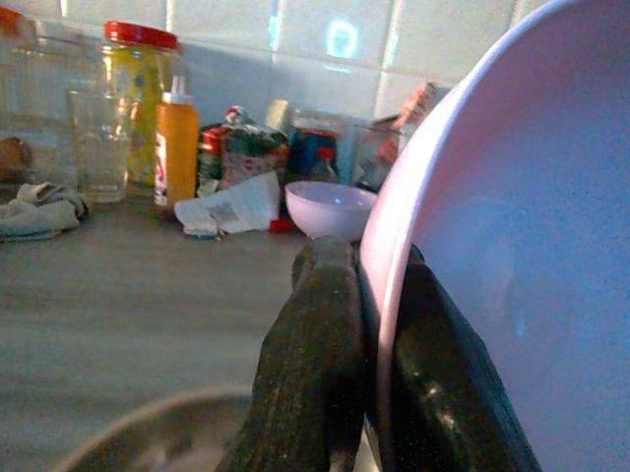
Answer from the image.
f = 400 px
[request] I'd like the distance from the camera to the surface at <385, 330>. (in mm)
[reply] 64 mm.
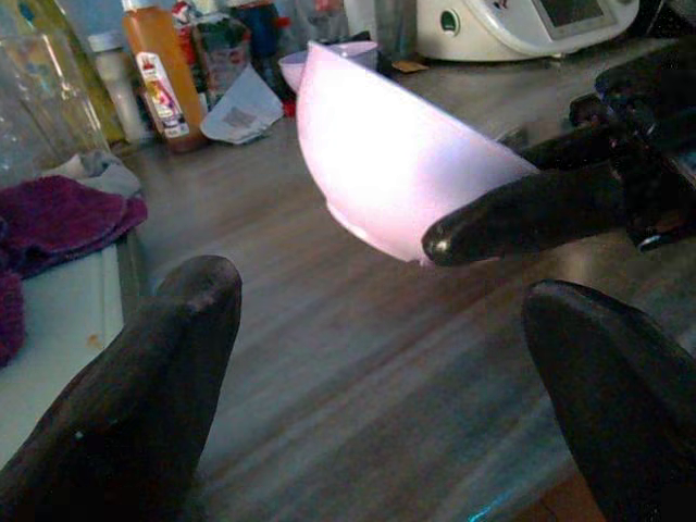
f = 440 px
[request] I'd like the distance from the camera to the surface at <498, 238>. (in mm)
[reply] 151 mm.
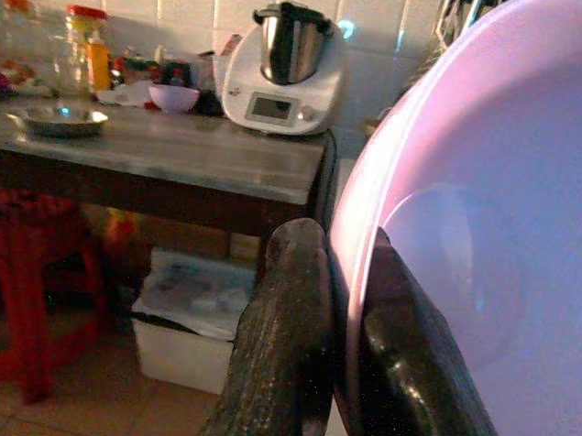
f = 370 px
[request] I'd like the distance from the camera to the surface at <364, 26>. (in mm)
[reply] 1074 mm.
